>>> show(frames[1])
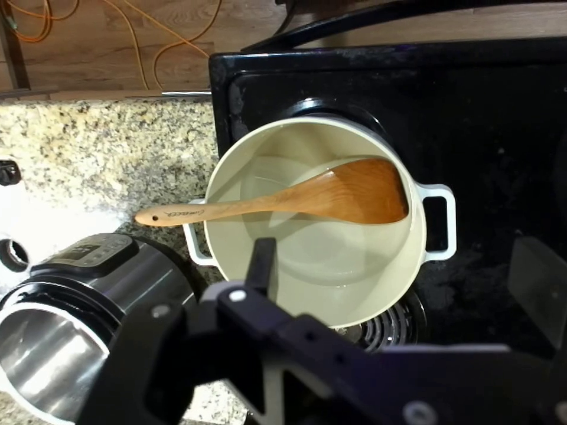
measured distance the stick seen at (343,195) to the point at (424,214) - 4.5 inches
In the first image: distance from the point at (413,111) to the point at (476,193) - 5.1 inches
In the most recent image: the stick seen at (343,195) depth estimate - 20.6 inches
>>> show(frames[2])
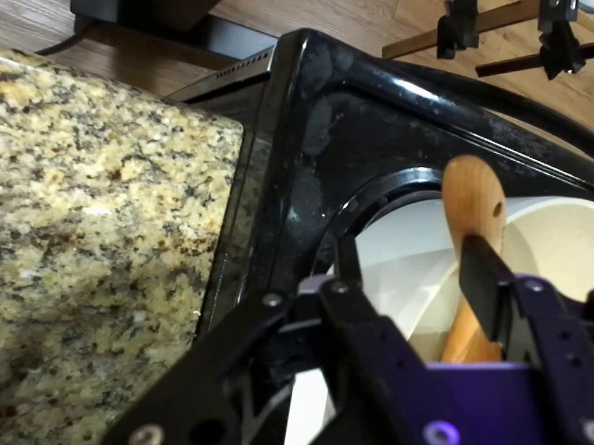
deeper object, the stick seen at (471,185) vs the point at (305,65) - the point at (305,65)
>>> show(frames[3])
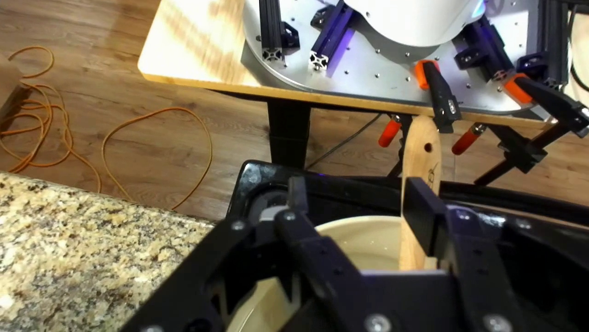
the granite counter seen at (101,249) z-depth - 15.0 inches
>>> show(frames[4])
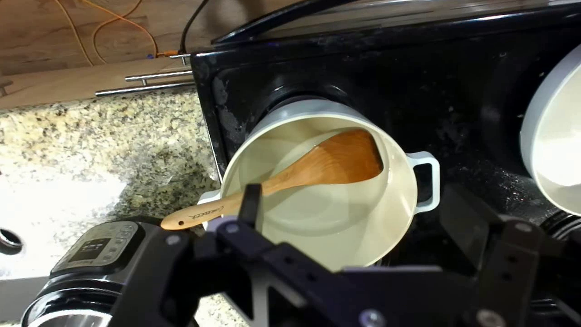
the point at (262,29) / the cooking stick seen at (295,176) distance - 8.7 inches
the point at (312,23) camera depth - 19.0 inches
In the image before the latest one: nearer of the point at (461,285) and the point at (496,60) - the point at (461,285)
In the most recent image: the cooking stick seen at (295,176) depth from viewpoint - 17.7 inches
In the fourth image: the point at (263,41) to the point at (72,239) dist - 21.1 inches
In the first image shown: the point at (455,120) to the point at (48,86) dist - 65.2 inches
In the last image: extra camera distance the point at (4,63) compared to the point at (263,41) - 34.5 inches
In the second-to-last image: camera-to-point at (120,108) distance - 55.7 inches
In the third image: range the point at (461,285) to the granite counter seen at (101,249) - 15.7 inches
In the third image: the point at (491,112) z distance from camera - 17.0 inches
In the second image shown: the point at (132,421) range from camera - 3.2 inches
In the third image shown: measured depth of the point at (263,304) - 10.0 inches
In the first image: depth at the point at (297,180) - 21.8 inches
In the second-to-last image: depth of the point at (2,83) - 52.5 inches
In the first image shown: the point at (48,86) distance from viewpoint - 66.9 inches
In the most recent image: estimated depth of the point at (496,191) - 21.7 inches
